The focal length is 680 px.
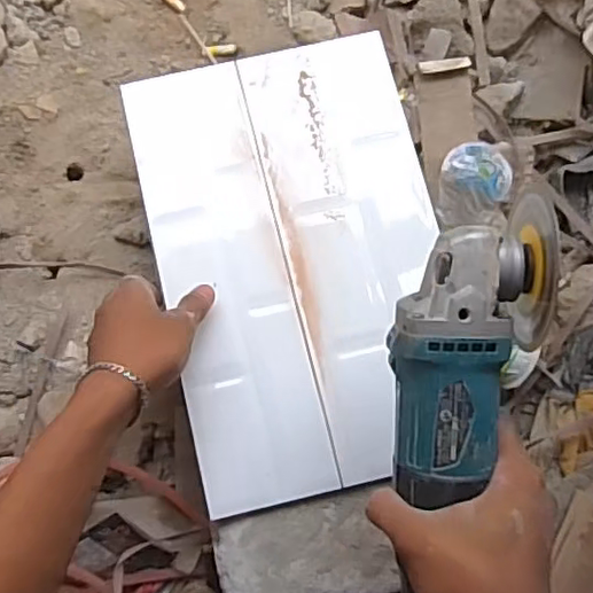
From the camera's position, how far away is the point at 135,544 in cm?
58.3

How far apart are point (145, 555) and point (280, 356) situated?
0.741 feet

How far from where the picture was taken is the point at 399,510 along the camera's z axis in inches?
15.84

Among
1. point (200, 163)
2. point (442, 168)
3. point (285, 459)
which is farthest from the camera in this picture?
point (442, 168)

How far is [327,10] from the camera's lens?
0.761 meters

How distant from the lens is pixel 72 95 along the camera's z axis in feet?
2.349

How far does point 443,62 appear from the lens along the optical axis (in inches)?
28.07

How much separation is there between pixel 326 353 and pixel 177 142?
0.238 metres

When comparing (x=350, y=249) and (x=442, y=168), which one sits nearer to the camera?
(x=350, y=249)

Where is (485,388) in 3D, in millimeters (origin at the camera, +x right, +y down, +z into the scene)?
(110, 54, 399)

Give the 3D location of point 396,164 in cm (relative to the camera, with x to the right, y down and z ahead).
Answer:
(9.0, -11.9, 61.7)

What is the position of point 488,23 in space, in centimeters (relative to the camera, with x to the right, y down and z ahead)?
(20.5, -29.3, 73.9)

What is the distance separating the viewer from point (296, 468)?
561mm

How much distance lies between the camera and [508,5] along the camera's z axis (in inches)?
28.56

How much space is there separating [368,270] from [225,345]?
141 mm

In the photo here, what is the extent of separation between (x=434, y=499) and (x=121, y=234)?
0.422 m

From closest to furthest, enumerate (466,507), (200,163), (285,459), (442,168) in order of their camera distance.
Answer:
(466,507)
(285,459)
(200,163)
(442,168)

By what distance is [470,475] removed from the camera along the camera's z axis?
1.327ft

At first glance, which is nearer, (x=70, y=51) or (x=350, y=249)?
(x=350, y=249)

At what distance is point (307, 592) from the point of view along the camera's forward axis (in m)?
0.553

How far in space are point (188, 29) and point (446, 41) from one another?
0.282 metres

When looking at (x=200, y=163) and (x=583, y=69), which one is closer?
(x=200, y=163)

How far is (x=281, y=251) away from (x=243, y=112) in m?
0.138
